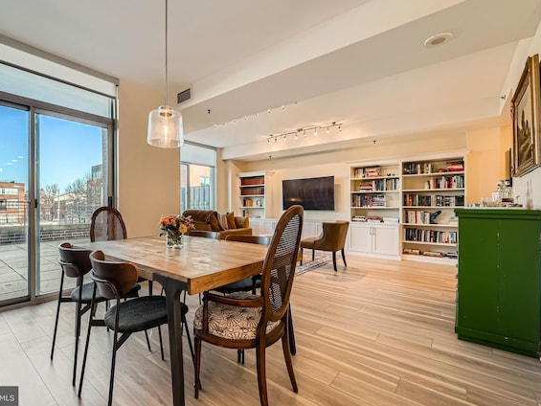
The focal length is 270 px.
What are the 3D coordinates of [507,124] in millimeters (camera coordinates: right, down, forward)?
(3907, -1288, 4618)

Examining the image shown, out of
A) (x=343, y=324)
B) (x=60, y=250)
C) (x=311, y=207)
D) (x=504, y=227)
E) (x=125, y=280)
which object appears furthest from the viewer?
(x=311, y=207)

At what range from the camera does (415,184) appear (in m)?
5.65

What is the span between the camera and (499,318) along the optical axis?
6.98ft

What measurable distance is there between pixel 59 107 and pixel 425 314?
465 centimetres

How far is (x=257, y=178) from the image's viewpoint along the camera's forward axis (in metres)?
7.57

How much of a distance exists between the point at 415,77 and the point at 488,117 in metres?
1.70

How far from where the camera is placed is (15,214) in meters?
2.81

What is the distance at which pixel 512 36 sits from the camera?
7.16 ft

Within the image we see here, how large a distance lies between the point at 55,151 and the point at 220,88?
214 centimetres

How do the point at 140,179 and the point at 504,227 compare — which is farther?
the point at 140,179

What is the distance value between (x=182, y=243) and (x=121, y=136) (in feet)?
6.76

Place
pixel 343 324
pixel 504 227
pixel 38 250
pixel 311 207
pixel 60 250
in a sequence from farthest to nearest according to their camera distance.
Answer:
pixel 311 207, pixel 38 250, pixel 343 324, pixel 504 227, pixel 60 250

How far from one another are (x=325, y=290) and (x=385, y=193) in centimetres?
334

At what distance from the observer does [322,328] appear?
2.41 metres

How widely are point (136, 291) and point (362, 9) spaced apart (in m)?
2.90

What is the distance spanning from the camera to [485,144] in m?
4.80

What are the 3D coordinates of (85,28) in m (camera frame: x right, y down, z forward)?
(-1.72, -1.63, 2.43)

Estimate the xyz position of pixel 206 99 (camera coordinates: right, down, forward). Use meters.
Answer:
(-0.83, -1.33, 3.40)

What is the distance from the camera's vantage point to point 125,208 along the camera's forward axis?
138 inches

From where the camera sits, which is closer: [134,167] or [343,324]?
[343,324]

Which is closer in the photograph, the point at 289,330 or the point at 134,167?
the point at 289,330

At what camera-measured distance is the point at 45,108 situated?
2.97m
